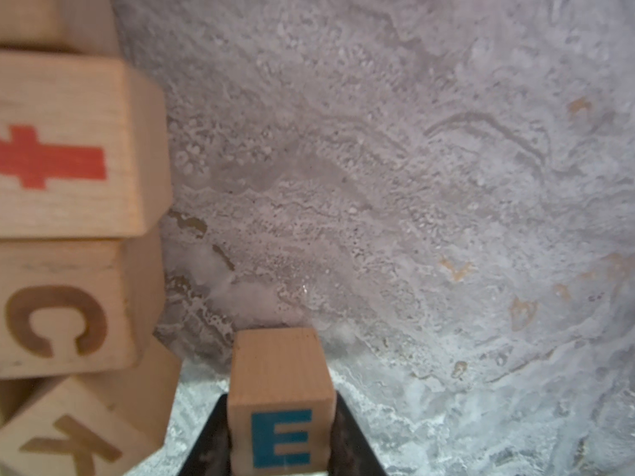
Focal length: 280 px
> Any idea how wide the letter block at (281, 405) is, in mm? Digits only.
29
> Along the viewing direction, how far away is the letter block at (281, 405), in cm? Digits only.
7.5
